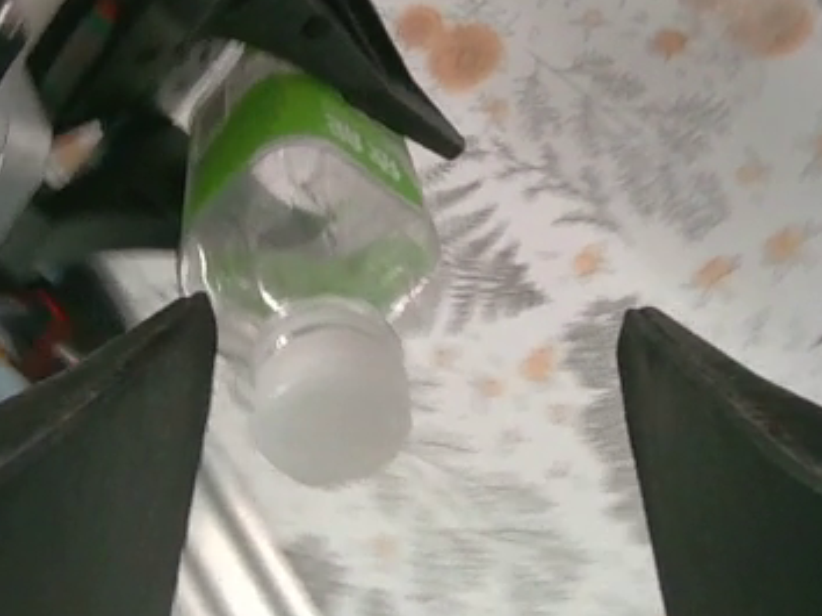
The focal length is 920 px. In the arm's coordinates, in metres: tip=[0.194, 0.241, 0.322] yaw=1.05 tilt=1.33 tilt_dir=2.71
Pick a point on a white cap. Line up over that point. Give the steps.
White cap: at (333, 400)
Going straight down, the gripper lands at: (658, 529)
Offset right in the image ≈ -0.030 m
Offset up in the image ≈ -0.004 m
Image right, in the arm's axes = (cos(yaw), sin(yaw)) = (cos(1.05), sin(1.05)) = (0.498, 0.867)
Image up, in the arm's axes = (-sin(yaw), cos(yaw)) = (-0.867, 0.498)
Move = offset right * image right + offset up * image up = -0.030 * (0.498, 0.867) + (-0.004) * (-0.867, 0.498) = (-0.011, -0.028) m
New position = tip + move = (0.194, 0.241) + (-0.011, -0.028) = (0.183, 0.213) m
Distance to move = sqrt((-0.011)^2 + (-0.028)^2) = 0.030 m
Lined up before moving (within 0.02 m)? 0.030 >= 0.02, so no
